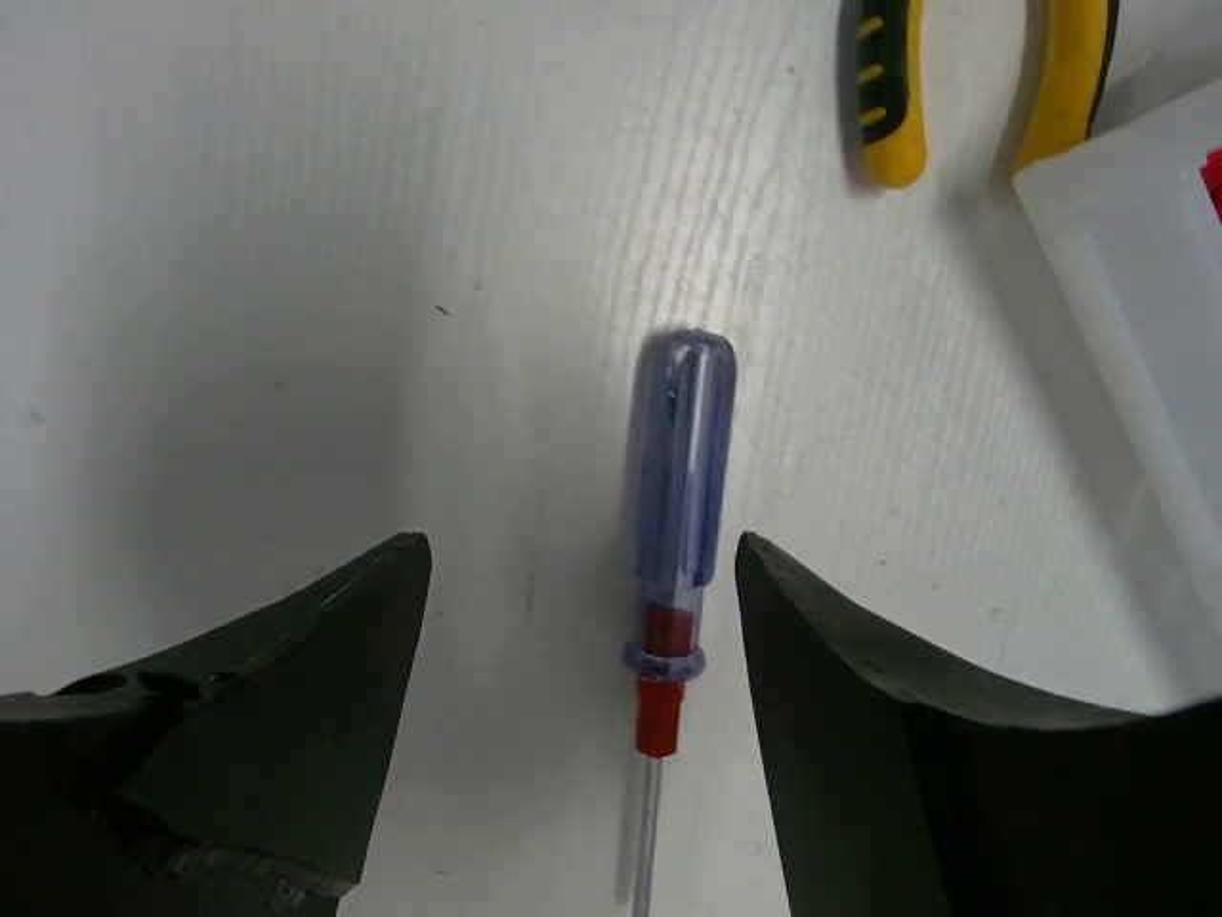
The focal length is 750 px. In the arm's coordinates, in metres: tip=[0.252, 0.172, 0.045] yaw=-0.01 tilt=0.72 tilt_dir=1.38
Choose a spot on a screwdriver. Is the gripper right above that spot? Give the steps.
Screwdriver: at (682, 476)
Where the gripper would land: (563, 511)
Gap right in the picture ≈ 0.026 m
Gap up in the picture ≈ 0.010 m
Picture right, in the arm's axes = (cos(yaw), sin(yaw)) = (cos(-0.01), sin(-0.01)) = (1.000, -0.010)
Picture up, in the arm's axes = (-sin(yaw), cos(yaw)) = (0.010, 1.000)
Move = gap right · picture right + gap up · picture up = 0.026 · (1.000, -0.010) + 0.010 · (0.010, 1.000) = (0.026, 0.010) m
Goal = tip + move = (0.252, 0.172) + (0.026, 0.010) = (0.278, 0.182) m
Distance to move = √(0.026² + 0.010²) = 0.028 m
Lined up (within 0.02 m)? 0.028 ≥ 0.02, so no
